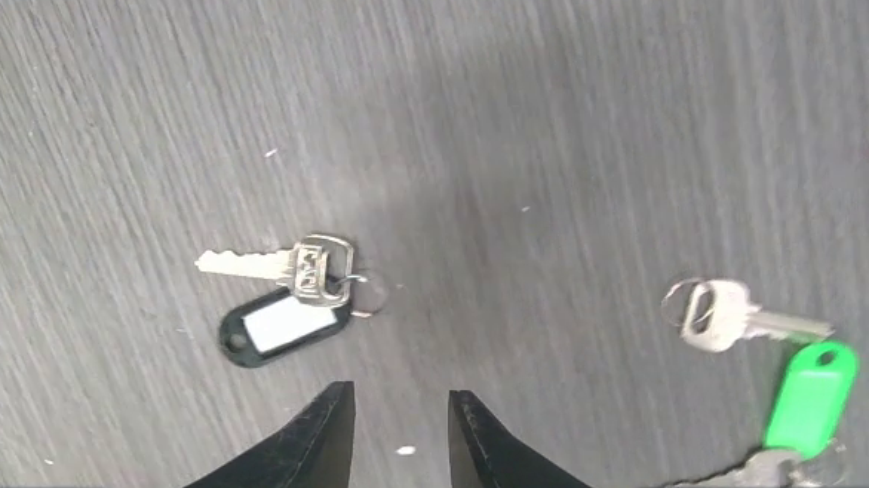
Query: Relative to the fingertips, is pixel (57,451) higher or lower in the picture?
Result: lower
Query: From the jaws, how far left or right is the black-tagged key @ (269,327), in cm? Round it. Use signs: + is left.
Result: 5
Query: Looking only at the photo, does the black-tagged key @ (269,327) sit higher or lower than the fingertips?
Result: higher
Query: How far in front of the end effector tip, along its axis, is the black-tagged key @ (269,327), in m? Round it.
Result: 0.05
